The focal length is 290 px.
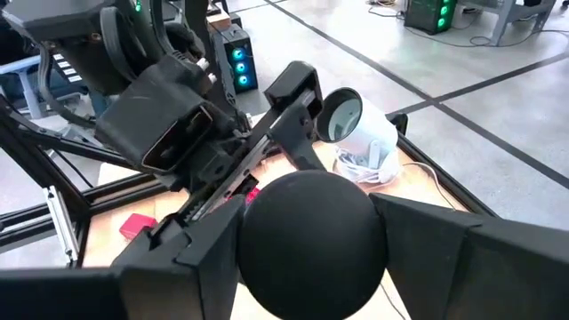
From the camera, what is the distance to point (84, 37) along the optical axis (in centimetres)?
16.0

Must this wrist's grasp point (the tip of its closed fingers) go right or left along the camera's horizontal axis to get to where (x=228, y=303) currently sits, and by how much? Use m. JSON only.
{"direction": "left", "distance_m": 0.026}

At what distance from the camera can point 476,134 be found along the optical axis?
76.32 inches

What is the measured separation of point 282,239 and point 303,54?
10.976 ft

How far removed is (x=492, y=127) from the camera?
1.969 m

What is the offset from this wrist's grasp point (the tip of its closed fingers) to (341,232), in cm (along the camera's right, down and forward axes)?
(0.6, 0.3, -2.6)

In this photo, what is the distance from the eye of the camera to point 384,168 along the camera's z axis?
0.571m

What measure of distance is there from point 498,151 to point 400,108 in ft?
2.391

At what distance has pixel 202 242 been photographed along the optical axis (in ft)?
0.222

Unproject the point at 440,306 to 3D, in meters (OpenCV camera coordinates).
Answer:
(0.036, 0.034, 0.066)

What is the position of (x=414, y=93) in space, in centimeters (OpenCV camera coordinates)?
(108.9, -54.8, 239.1)

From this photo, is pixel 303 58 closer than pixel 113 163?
No

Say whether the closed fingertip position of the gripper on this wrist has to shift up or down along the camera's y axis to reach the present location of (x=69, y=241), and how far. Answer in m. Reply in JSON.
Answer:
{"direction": "down", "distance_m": 0.140}

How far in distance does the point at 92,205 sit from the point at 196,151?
1.948 feet

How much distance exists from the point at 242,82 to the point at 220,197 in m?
2.516

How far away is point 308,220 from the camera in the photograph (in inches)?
3.29

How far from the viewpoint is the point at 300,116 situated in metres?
0.189

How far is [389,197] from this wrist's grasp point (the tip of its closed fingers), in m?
0.029

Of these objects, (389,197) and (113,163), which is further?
(113,163)

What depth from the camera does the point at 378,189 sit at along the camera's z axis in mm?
596

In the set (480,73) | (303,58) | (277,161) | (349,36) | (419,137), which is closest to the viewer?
(277,161)

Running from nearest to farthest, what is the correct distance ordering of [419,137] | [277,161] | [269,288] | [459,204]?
1. [269,288]
2. [459,204]
3. [277,161]
4. [419,137]

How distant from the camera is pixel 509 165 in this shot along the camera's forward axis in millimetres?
1707

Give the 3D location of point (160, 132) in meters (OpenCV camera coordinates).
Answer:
(-0.059, -0.013, 0.138)

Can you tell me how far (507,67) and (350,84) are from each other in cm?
136.3

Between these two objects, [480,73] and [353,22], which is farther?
[353,22]

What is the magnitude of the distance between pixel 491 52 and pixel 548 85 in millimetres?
677
